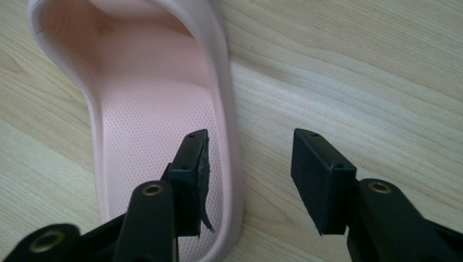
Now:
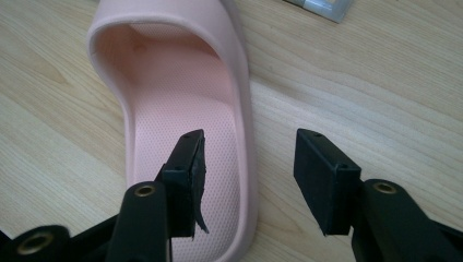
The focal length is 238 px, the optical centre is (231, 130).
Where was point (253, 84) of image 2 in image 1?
[234, 66]
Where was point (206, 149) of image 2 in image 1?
hidden
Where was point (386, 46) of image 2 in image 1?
[374, 20]
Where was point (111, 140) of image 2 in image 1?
[80, 134]
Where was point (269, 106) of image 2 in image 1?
[252, 89]
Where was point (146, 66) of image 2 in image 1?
[113, 49]
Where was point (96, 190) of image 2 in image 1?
[65, 190]
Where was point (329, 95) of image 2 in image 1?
[315, 75]
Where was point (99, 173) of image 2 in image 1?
[68, 171]
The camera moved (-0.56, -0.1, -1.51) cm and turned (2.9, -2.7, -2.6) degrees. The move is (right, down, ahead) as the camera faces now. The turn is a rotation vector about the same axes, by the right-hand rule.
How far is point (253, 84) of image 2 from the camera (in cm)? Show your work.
In image 1: (234, 66)
Lens distortion: small
Without the rotation = (234, 66) rotated by (-2.9, 2.7, 2.6) degrees = (248, 79)
Parallax in x = 248 - 253 = -5 px, too small to triangulate
Depth by eye ≈ 19.9 cm
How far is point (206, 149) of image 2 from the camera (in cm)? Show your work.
In image 1: hidden, so can't triangulate
Depth by eye ≈ 15.7 cm
